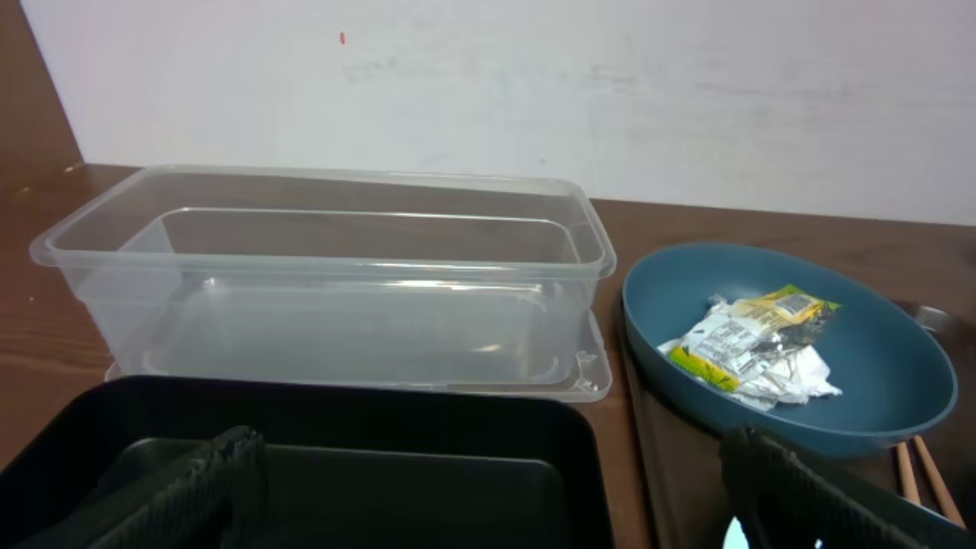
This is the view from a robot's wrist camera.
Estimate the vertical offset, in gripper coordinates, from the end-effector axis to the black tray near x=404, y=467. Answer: 5.9 inches down.
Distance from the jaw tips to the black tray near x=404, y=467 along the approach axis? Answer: Around 5.3 inches.
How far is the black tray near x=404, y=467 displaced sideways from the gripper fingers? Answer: 1.9 inches to the left.
